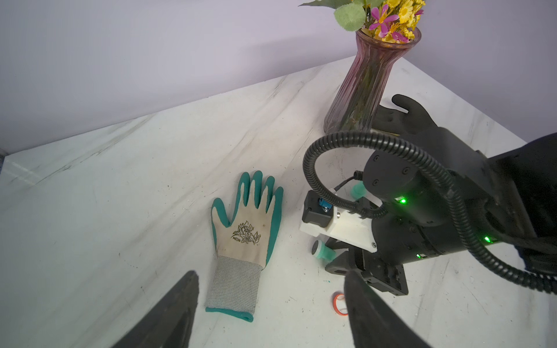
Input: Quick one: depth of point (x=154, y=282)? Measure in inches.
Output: 11.9 inches
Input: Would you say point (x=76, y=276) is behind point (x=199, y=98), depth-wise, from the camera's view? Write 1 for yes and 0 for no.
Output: 0
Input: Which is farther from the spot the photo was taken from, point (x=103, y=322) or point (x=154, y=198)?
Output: point (x=154, y=198)
